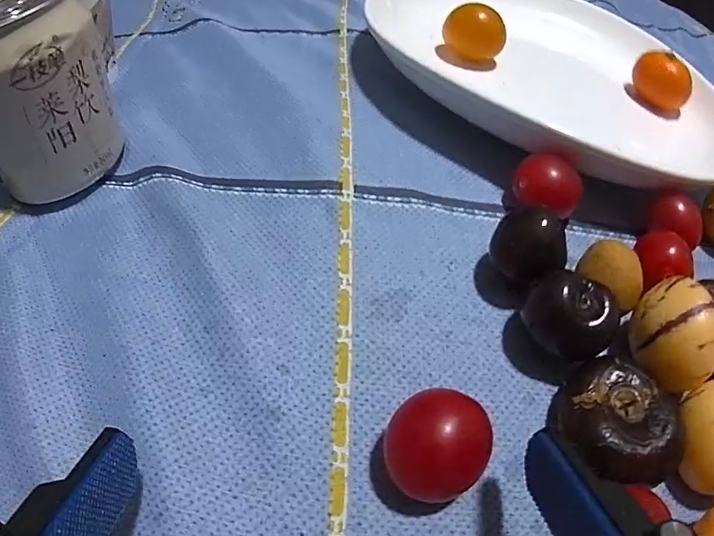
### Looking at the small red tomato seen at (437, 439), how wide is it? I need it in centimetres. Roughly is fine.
3 centimeters.

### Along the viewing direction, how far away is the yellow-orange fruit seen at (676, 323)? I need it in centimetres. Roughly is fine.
12 centimeters.

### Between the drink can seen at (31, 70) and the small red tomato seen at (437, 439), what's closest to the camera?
The small red tomato.

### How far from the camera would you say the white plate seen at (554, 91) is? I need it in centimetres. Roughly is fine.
25 centimeters.

